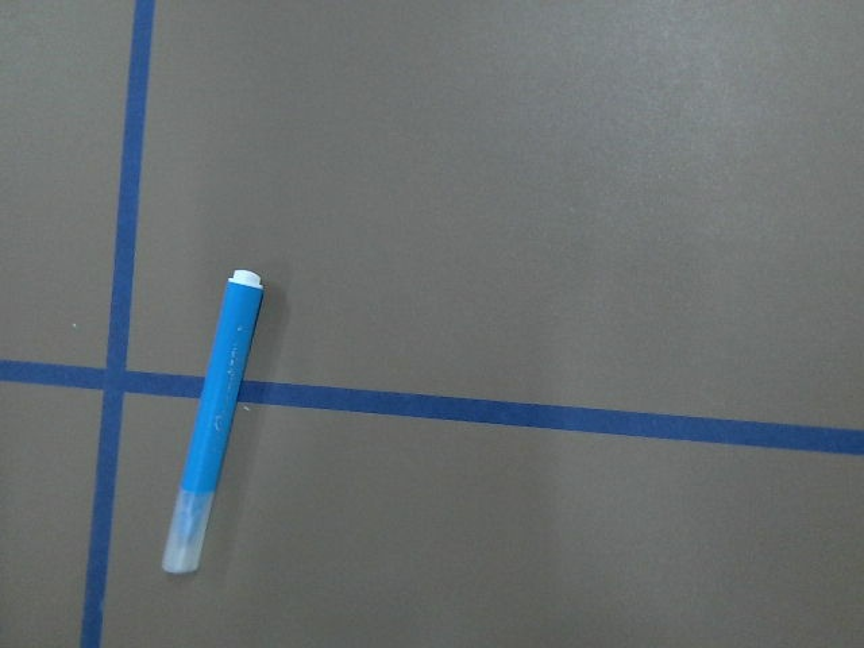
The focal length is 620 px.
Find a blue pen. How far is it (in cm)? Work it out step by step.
Position in the image: (245, 290)
Edge pixels: (177, 572), (249, 271)
Apparent size = √((249 - 177)² + (572 - 271)²) = 309 px
Physical size ≈ 13.4 cm
Depth = focal length · physical size / apparent size = 620 · 13.4 / 309 = 26.9 cm
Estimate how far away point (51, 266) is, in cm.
29.5
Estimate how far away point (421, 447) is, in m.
0.270
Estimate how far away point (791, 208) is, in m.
0.256
